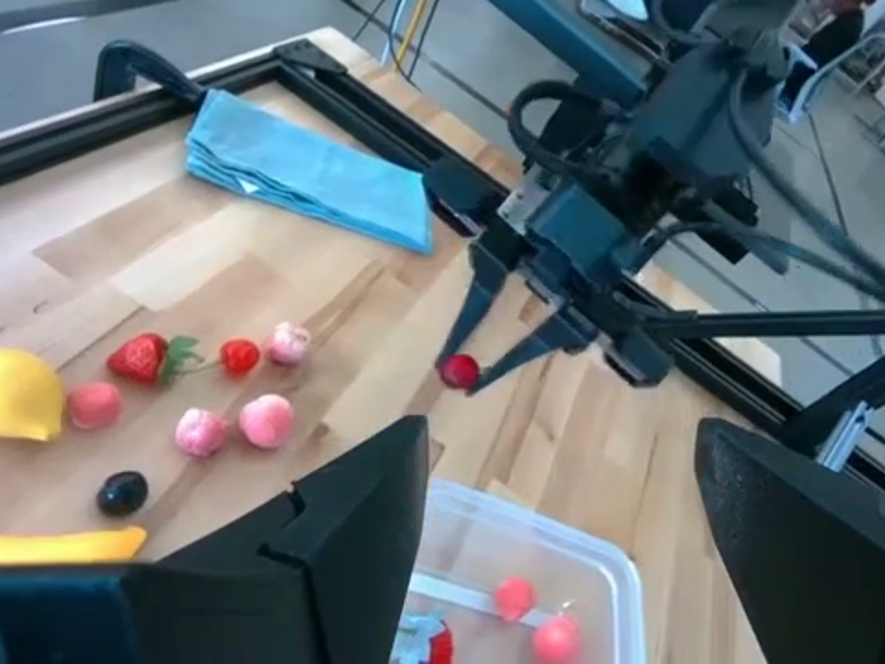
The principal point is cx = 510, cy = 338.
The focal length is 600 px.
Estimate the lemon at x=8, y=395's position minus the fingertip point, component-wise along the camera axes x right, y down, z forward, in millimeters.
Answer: (-268, 11, 193)
